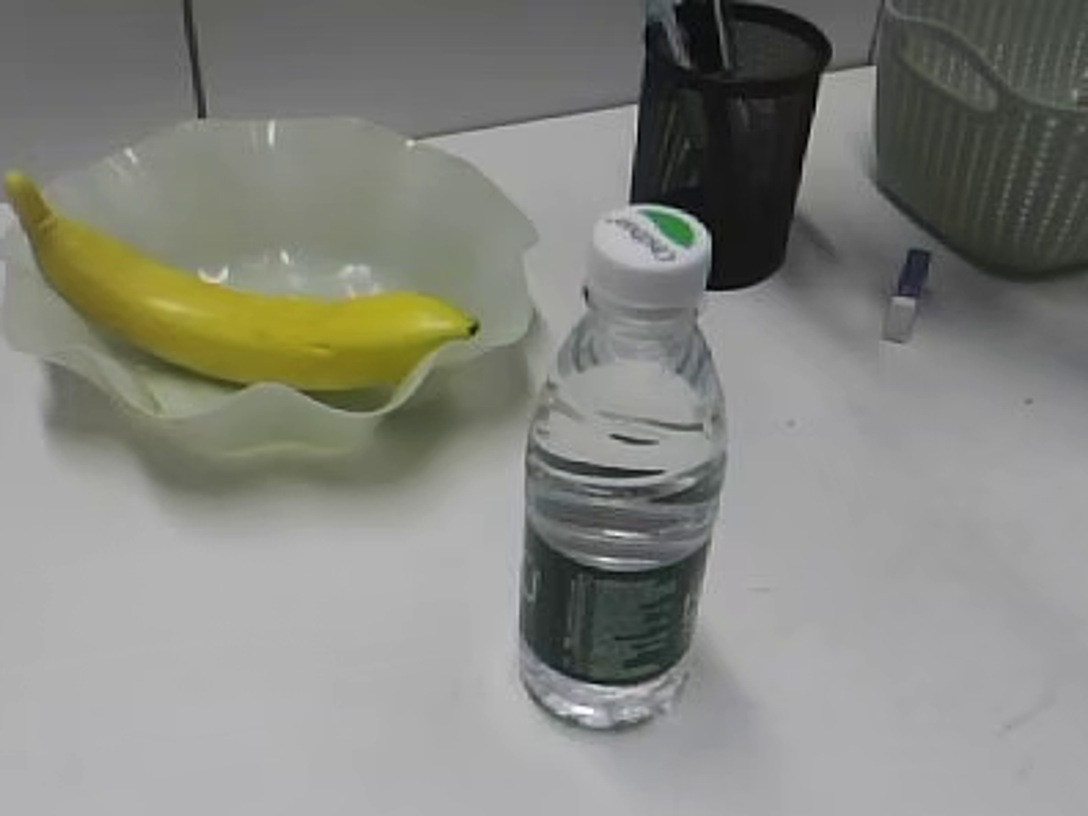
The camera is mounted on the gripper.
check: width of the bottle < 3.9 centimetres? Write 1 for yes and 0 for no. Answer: 0
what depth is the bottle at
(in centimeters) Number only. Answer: 37.8
